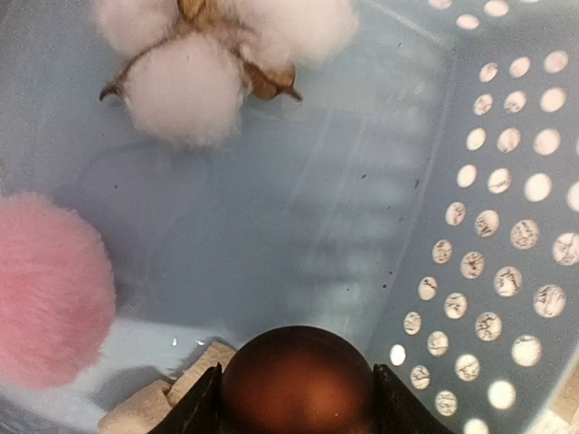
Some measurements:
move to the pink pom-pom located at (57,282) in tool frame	Left by 0.063 meters; up by 0.047 meters; back by 0.012 meters
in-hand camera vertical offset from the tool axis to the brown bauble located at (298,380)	Up by 0.020 meters
